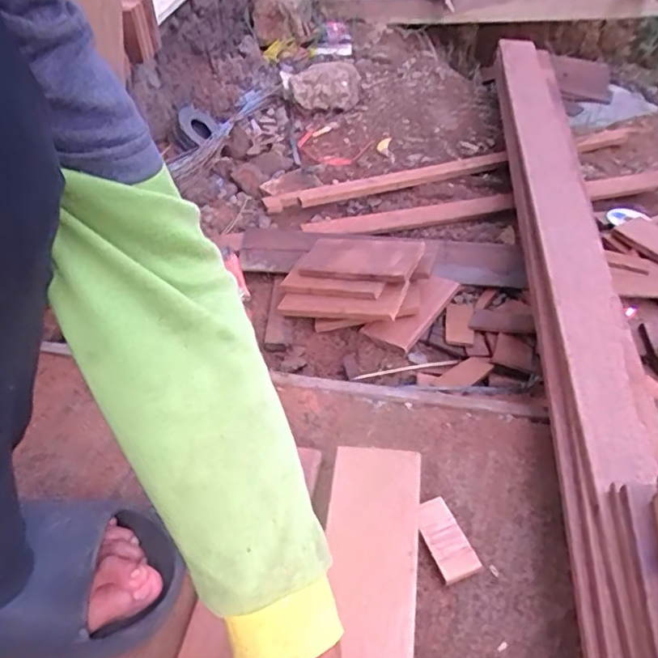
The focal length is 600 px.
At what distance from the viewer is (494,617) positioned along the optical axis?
0.431m

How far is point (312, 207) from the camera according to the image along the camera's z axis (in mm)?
894

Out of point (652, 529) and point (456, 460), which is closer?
point (652, 529)

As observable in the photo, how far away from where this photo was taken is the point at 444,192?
3.010ft

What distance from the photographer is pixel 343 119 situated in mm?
1088

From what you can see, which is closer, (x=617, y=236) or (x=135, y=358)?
(x=135, y=358)

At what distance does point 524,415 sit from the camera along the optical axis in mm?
552

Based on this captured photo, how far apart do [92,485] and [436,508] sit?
294 millimetres

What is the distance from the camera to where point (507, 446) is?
0.534 m

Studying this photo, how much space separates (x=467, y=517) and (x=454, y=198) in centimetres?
55.4

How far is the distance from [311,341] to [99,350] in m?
0.454

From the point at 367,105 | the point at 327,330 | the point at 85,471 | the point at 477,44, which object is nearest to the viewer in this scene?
the point at 85,471

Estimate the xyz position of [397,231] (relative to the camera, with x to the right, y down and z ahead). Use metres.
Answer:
(0.099, -0.141, 0.863)

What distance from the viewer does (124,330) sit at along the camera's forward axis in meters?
0.270

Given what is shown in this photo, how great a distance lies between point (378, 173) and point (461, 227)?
0.623ft

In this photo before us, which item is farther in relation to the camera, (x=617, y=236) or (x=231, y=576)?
(x=617, y=236)

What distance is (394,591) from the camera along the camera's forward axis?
0.386 meters

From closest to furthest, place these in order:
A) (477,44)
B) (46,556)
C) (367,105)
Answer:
(46,556)
(367,105)
(477,44)

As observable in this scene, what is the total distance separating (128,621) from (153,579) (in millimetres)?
33

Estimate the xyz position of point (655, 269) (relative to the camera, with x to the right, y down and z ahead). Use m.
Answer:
(0.418, -0.076, 0.753)

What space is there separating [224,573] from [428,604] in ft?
0.715

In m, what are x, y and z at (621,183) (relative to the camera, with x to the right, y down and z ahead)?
(0.462, -0.230, 0.935)

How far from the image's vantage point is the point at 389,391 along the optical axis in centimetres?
57.7
